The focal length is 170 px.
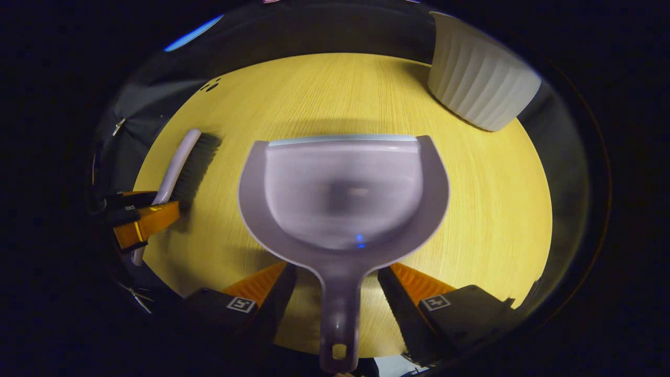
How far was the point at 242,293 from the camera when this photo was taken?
0.078m

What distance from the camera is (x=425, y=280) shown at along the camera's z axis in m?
0.093

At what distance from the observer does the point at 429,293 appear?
7.6 cm
